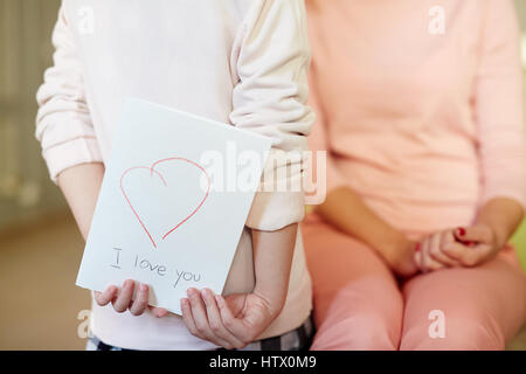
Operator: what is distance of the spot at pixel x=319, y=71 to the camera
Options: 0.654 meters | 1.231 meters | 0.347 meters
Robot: 1.231 meters
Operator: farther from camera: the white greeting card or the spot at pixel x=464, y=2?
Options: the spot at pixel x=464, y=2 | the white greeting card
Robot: the spot at pixel x=464, y=2
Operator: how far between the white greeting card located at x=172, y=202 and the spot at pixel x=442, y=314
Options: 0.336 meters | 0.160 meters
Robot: 0.336 meters
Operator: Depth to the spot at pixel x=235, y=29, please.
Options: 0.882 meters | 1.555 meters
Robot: 0.882 meters
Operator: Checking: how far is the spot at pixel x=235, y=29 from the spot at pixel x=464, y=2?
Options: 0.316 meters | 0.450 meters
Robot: 0.450 meters
